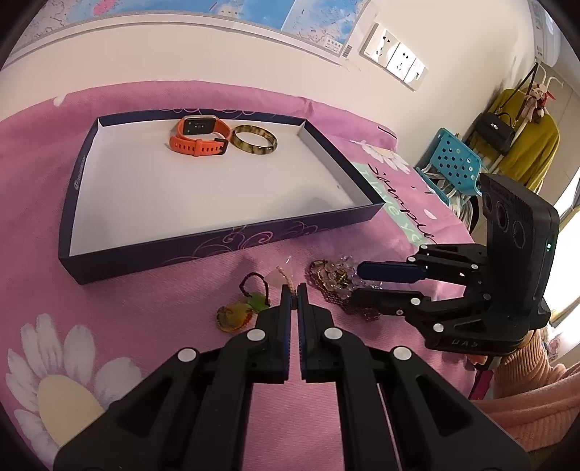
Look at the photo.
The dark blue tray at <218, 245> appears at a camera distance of 0.144 m.
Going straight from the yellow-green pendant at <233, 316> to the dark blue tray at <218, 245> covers 0.049 m.
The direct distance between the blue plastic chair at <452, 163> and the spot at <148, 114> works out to 0.957 m.
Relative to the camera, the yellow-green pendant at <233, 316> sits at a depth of 0.123 m.
